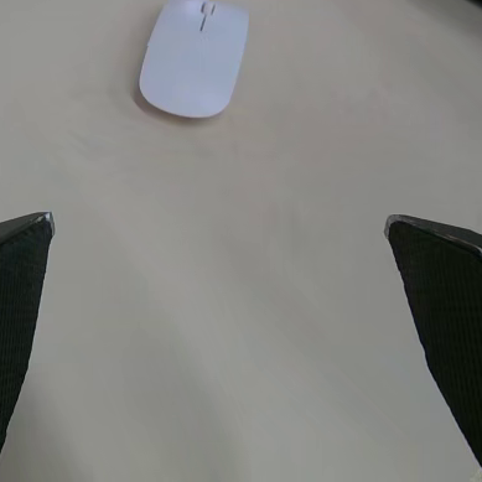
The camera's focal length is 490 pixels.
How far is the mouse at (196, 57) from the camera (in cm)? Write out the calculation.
True size: about 5.6 cm
Edge pixels: (148, 45), (239, 69)
Size in the image = sqrt((239 - 148)^2 + (69 - 45)^2) = 94 px
Depth = focal length * true size / size in the image = 490 * 5.6 / 94 = 29.2 cm
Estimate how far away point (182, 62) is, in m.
0.283
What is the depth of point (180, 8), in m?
0.316
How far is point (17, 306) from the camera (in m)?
0.080
